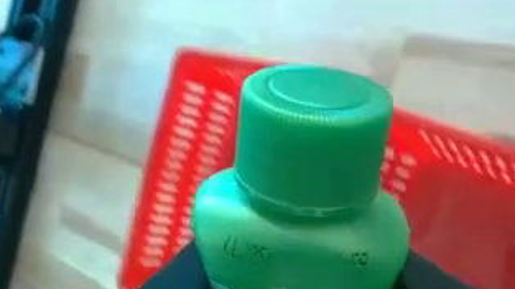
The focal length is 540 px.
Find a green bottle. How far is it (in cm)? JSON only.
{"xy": [301, 230], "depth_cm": 7.9}
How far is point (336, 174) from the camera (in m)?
0.076
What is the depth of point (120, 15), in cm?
43.9
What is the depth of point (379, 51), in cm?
30.7
